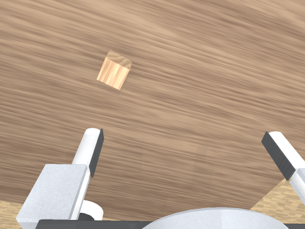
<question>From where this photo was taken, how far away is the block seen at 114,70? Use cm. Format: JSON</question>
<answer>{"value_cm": 22}</answer>
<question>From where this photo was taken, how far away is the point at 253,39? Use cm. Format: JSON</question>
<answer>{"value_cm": 23}</answer>
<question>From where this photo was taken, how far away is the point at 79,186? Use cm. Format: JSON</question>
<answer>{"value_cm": 9}</answer>
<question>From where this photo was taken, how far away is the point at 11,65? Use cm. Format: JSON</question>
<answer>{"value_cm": 25}</answer>
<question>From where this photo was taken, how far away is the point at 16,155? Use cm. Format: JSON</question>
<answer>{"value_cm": 34}</answer>
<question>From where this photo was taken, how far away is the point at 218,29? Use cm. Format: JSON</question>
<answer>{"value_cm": 23}</answer>
